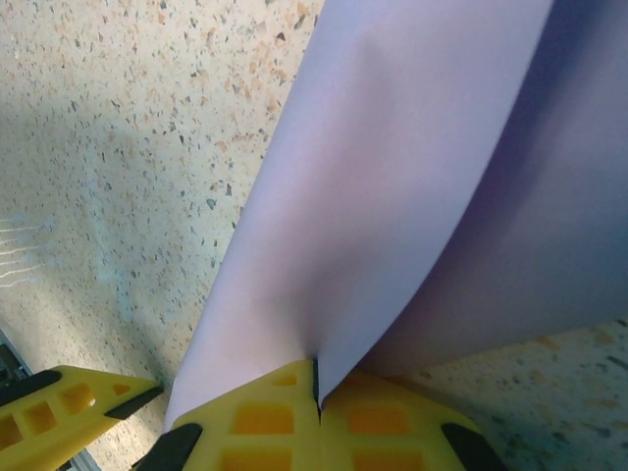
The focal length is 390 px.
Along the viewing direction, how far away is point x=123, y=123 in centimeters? Its depth is about 13.4 centimeters.
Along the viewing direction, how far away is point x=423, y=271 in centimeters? Its depth is about 7.1 centimeters.
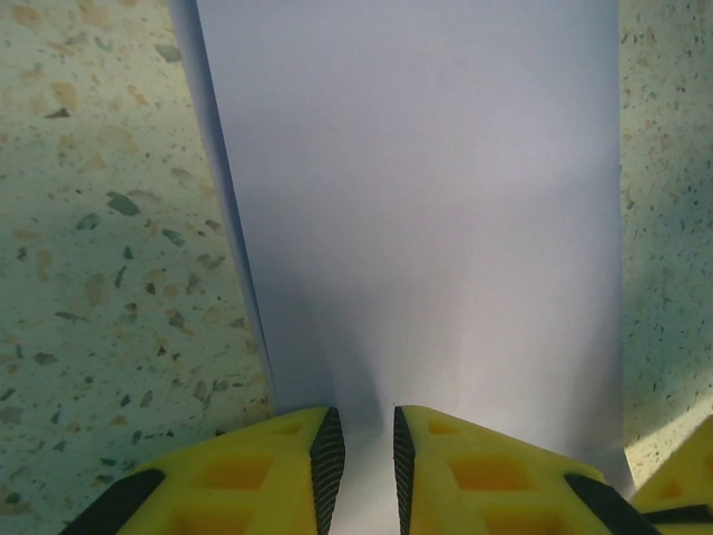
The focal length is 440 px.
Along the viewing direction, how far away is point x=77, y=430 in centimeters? Its depth is about 7.3 centimeters.
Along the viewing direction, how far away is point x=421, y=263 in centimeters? Its depth is about 9.7 centimeters.
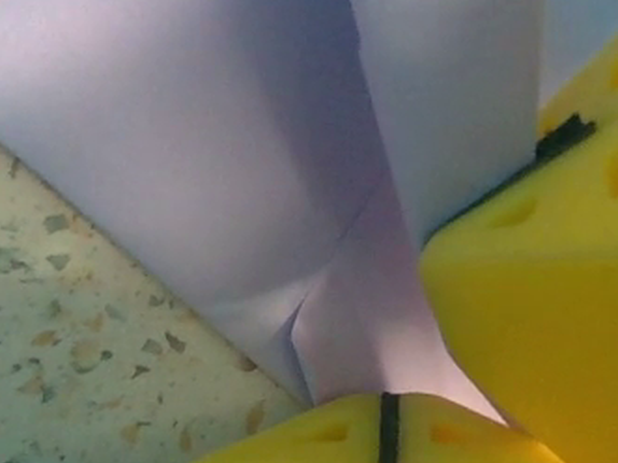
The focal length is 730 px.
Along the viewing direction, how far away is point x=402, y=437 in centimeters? Its depth is about 7.8 centimeters.
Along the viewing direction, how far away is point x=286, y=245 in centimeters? Its depth is about 8.7 centimeters.
